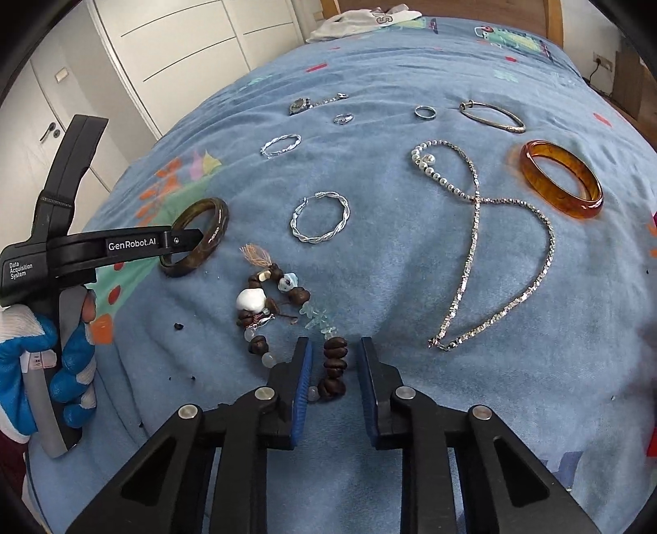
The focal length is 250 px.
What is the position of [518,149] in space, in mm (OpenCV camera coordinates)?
(142, -101, 137)

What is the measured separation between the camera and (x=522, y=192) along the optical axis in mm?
119

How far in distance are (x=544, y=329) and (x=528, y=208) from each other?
0.073 m

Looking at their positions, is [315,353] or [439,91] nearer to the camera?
[315,353]

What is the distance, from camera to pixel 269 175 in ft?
0.616

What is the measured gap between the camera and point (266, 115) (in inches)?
10.10

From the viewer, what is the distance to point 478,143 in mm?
148

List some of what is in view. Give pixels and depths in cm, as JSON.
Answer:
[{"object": "beads", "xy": [335, 366], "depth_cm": 10.5}]

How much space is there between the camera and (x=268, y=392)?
0.076m

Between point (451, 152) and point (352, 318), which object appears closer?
point (352, 318)

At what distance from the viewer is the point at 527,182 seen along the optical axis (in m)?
0.121

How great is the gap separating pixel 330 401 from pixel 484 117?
0.256 m

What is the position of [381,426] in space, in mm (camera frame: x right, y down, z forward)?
(14, 44, 66)

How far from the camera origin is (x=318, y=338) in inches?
4.51

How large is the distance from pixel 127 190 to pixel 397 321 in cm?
50.8

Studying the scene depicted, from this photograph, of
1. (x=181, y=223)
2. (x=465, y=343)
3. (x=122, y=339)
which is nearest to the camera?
(x=465, y=343)

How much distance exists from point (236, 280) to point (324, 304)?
6.0cm

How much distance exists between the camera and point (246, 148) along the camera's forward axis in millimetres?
224
